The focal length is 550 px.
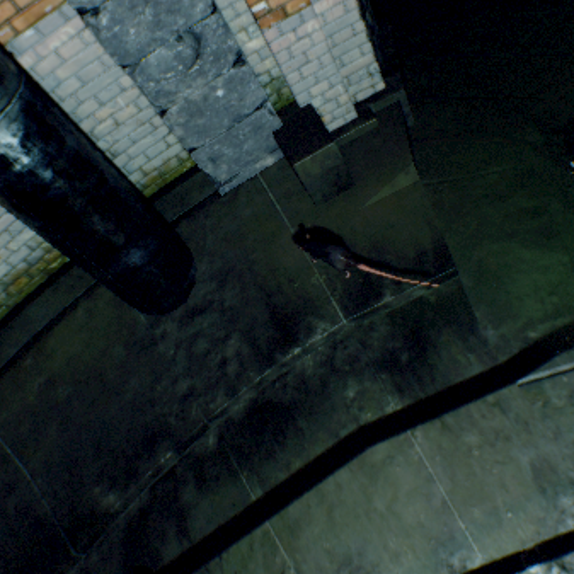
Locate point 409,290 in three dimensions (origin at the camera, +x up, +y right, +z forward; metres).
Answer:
(0.00, 0.77, 3.52)

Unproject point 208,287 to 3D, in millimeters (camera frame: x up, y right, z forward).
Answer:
(17, -581, 4013)

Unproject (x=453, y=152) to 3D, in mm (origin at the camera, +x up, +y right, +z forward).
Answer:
(1032, 1257, 4085)

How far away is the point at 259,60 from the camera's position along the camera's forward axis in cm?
356

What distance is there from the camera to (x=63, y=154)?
288cm

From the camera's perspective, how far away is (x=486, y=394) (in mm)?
3160

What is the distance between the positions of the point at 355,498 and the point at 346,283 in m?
1.29

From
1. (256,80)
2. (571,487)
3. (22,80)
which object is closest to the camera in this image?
(22,80)

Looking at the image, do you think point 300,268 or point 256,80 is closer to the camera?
point 256,80

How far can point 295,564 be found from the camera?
3131 mm

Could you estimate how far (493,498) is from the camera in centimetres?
292

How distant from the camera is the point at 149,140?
3.70 meters

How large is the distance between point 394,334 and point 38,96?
2510mm

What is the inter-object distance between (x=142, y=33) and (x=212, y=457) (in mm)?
2639

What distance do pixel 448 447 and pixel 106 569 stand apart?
86.8 inches

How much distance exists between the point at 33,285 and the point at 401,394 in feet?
8.88

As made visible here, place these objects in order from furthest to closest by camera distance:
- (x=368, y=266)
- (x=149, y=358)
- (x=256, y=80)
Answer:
1. (x=149, y=358)
2. (x=368, y=266)
3. (x=256, y=80)

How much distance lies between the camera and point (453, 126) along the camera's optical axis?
4.22m

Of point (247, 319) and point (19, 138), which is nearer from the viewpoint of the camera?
point (19, 138)

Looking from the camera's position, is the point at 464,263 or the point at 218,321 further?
the point at 218,321

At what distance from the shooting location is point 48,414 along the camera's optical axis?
397cm

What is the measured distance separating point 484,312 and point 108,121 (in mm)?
2683

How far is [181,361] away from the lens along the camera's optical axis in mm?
3880
